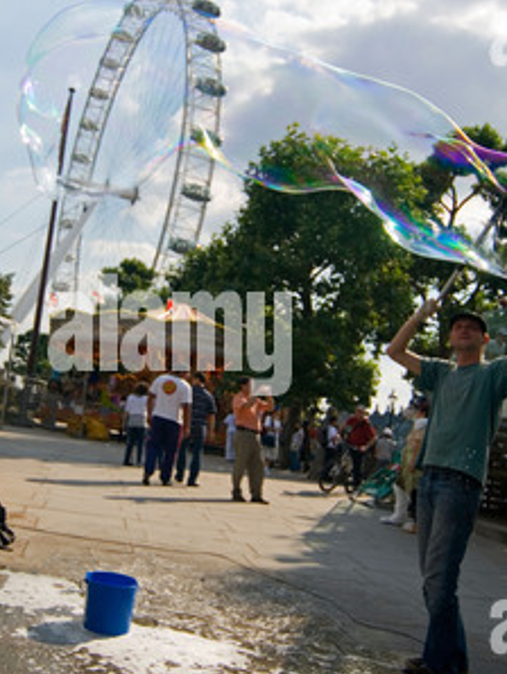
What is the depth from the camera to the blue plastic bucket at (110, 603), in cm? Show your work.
Edges: (110, 571), (110, 637)
True size parallel to the image plane ≈ 31.7 cm
Size in pixels = 637 − 571 = 66 px
Focal length ≈ 790 px
Distance from the camera = focal length × true size / size in pixels = 790 × 31.7 / 66 = 379.4 cm
